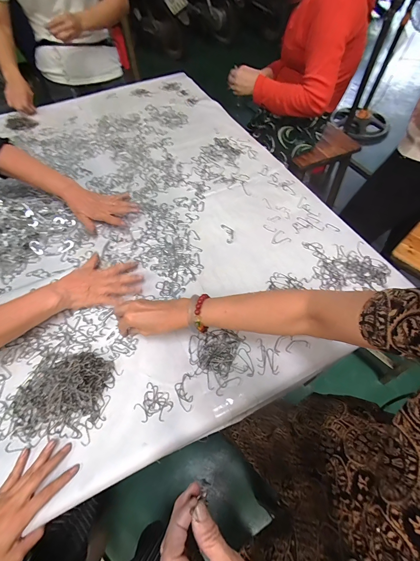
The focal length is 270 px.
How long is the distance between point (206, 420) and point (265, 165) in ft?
2.160

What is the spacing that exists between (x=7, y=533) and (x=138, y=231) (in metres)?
0.537

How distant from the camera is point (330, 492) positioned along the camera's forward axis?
372 millimetres

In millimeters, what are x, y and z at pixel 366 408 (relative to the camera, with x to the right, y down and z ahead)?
(268, 218, 470)

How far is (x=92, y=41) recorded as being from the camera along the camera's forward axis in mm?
1009

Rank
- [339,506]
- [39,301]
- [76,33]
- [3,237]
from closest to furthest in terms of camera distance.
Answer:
[339,506], [39,301], [3,237], [76,33]

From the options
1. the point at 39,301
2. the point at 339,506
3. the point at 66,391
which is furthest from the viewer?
the point at 39,301

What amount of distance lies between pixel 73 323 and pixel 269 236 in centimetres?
45.9

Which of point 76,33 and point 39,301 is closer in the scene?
point 39,301

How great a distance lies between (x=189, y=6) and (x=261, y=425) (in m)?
2.796

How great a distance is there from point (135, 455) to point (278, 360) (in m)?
0.268

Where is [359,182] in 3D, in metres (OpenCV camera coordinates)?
(0.854, -0.561, 1.573)

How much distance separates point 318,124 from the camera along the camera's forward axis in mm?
987

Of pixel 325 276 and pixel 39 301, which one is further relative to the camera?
pixel 325 276

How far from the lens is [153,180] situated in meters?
0.753

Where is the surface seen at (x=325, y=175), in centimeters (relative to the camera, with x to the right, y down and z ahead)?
(66.6, -60.6, 158.5)

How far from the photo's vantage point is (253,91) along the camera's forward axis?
2.794 feet

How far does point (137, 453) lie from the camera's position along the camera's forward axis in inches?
16.08

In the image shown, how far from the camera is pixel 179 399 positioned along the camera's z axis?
45.0cm

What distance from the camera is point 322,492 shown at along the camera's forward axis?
38.5 centimetres

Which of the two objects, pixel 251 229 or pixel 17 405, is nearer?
pixel 17 405

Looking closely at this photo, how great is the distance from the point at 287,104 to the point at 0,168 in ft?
2.611

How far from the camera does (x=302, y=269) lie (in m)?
0.585
